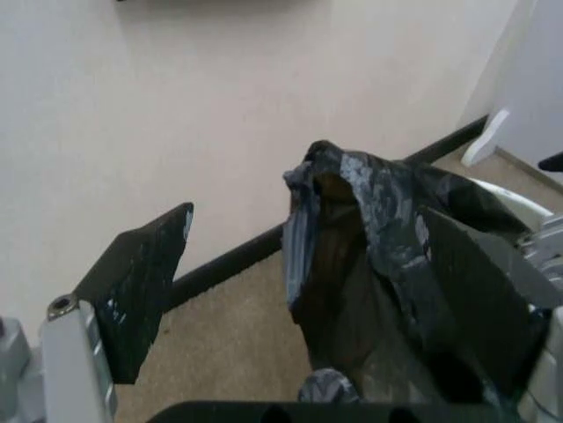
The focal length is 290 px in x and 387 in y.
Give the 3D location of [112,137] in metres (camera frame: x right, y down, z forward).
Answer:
(-0.220, -0.073, 0.372)

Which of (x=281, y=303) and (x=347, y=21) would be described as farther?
(x=281, y=303)

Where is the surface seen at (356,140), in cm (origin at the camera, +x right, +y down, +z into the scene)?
(17.6, -12.3, 65.1)

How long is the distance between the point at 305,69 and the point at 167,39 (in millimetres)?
229

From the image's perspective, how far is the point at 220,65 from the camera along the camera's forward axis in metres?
0.41

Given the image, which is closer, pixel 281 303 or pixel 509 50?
pixel 281 303

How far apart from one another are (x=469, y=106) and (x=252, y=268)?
76.6 cm

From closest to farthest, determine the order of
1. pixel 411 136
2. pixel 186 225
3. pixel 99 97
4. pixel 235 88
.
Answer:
pixel 186 225
pixel 99 97
pixel 235 88
pixel 411 136

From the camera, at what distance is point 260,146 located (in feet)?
1.68

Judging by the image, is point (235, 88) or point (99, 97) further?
point (235, 88)

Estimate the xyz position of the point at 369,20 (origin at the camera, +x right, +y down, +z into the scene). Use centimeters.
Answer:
(16.1, -26.0, 51.3)

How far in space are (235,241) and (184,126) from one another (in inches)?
8.81

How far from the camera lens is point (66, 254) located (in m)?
0.41

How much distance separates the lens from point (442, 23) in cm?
62.7

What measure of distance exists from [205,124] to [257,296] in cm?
28.8

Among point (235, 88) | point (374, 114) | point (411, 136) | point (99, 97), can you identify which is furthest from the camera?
point (411, 136)

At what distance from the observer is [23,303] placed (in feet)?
1.32

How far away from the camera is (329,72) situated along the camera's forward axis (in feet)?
1.71

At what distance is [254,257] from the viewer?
63.3 cm

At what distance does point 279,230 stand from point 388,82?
339mm

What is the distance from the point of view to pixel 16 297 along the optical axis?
0.39 m

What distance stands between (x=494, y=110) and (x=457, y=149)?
0.451 feet

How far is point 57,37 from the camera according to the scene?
0.30 metres
